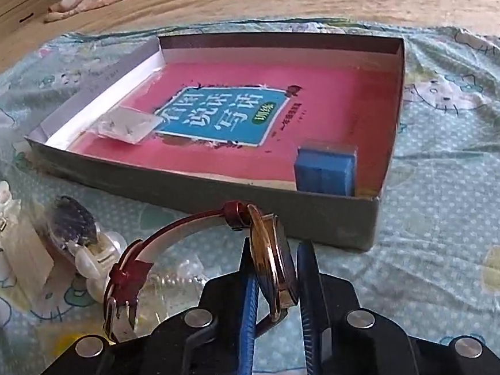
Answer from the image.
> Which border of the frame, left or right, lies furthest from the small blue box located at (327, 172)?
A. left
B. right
A.
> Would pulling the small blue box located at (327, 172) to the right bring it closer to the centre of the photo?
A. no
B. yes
A.
